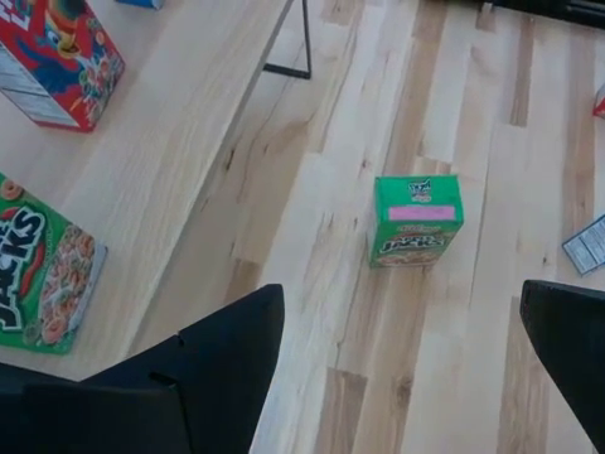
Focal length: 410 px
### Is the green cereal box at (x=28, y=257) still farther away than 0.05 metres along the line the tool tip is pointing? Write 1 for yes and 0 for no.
1

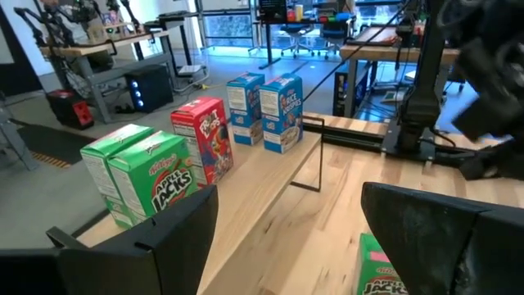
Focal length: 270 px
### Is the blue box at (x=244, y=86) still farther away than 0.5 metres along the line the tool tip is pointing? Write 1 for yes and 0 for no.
0

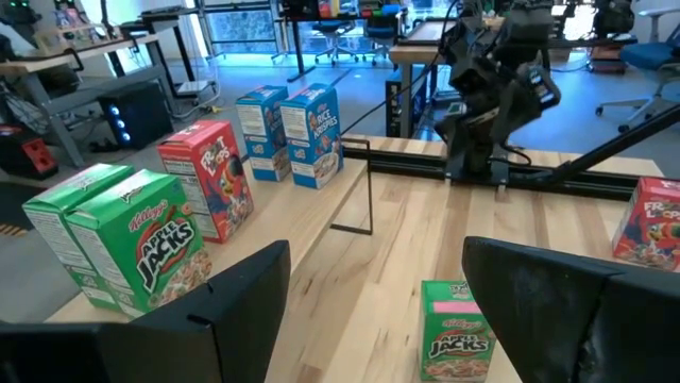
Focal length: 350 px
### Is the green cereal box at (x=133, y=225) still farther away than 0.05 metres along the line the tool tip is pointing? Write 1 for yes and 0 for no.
1

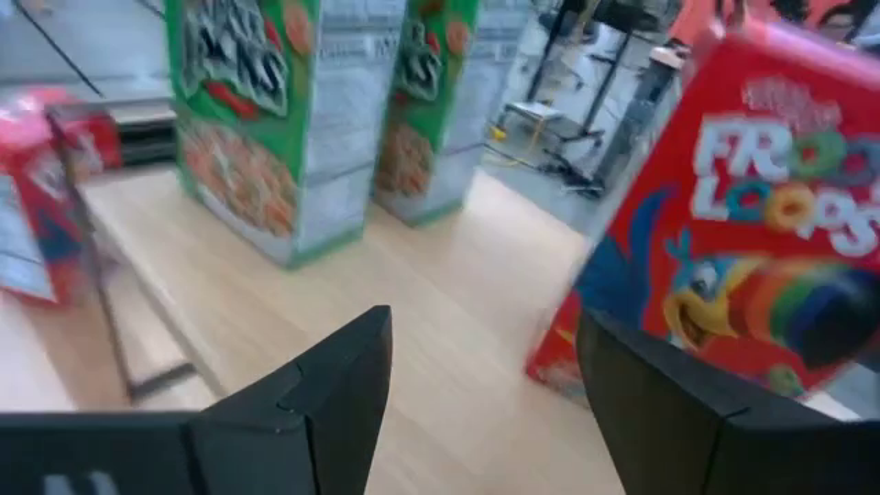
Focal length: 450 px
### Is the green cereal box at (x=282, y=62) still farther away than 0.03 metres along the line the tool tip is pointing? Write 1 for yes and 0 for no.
1

